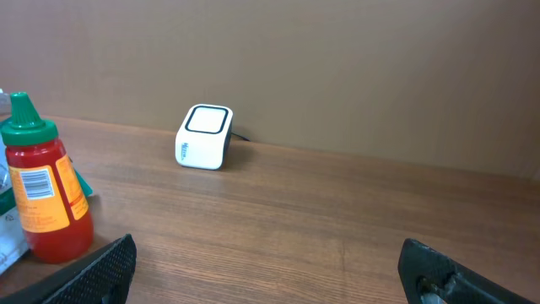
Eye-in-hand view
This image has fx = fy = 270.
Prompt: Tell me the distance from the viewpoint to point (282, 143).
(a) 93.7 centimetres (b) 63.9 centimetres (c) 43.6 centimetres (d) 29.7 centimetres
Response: b

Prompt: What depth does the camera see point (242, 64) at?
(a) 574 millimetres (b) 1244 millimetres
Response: a

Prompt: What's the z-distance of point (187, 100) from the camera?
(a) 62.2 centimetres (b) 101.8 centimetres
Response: a

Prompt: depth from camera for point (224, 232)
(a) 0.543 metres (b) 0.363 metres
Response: b

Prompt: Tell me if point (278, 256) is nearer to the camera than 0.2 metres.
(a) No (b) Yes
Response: a

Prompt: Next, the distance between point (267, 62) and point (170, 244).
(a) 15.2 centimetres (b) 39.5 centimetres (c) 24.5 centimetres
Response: b

